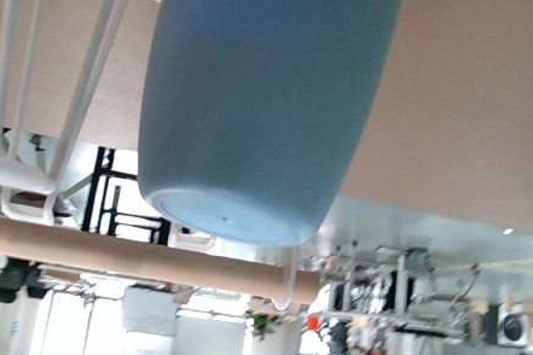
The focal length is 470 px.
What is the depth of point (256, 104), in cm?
14.3
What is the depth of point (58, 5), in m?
0.303
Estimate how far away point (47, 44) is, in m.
0.353
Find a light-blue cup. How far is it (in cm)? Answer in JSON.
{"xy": [277, 18], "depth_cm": 14.3}
